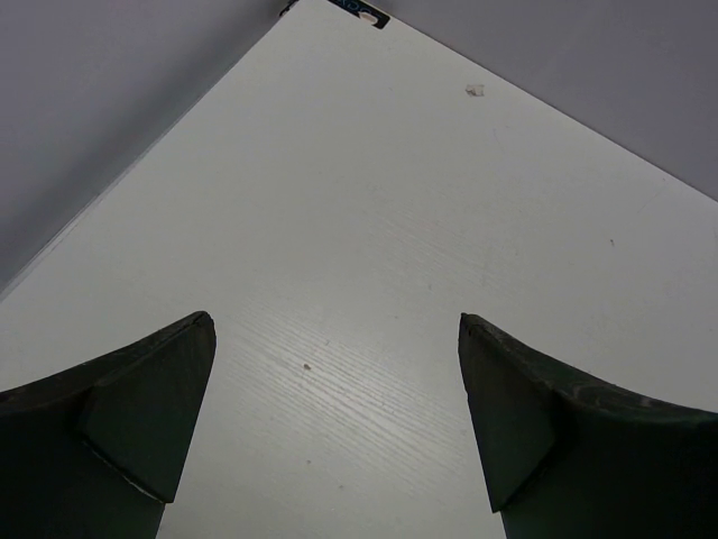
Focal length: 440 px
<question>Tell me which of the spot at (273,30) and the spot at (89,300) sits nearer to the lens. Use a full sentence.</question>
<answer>Weighing the spot at (273,30) against the spot at (89,300) for camera distance, the nearer is the spot at (89,300).</answer>
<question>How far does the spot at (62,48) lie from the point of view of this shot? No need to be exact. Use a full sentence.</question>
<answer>The spot at (62,48) appears at a camera distance of 14 inches.</answer>
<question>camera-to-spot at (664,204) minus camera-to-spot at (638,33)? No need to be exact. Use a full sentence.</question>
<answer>With the spot at (638,33) set to zero depth, the spot at (664,204) sits at 3 inches.</answer>
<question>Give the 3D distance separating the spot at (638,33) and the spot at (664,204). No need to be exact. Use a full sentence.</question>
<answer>The spot at (638,33) and the spot at (664,204) are 9 inches apart.</answer>
